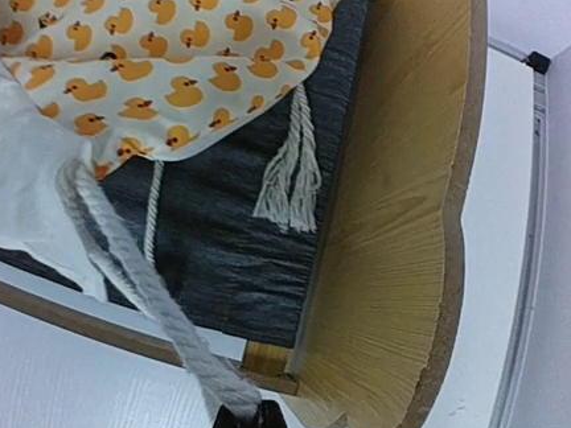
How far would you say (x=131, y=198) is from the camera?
0.32 meters

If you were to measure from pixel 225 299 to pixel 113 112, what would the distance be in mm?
159

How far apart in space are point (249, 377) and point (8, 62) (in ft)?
0.81

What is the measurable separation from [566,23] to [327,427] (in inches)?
20.63

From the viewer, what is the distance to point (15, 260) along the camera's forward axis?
309mm

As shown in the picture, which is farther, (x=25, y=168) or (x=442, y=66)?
(x=442, y=66)

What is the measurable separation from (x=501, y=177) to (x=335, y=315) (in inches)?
12.33

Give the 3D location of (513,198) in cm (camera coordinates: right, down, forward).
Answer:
(25.7, -1.5, 46.9)

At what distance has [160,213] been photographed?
32.1cm

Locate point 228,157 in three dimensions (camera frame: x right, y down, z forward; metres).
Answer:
(-0.043, -0.042, 0.339)

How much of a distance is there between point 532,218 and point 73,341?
494mm

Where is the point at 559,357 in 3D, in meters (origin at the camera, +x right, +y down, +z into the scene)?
(0.285, 0.150, 0.398)

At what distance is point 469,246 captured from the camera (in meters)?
0.45

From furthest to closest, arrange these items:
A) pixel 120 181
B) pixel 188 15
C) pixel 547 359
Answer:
pixel 547 359
pixel 120 181
pixel 188 15

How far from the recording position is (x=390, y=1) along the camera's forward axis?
1.040 feet

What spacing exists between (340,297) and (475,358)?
0.25 metres

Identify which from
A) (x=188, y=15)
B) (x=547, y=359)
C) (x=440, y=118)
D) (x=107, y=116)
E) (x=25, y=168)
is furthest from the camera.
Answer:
(x=547, y=359)

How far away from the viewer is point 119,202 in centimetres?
31.6

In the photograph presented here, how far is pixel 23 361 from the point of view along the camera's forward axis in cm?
34.4

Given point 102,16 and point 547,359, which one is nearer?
point 102,16

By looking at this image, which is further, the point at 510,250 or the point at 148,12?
the point at 510,250

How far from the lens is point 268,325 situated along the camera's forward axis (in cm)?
31.2

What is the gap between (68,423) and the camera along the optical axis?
0.34 m
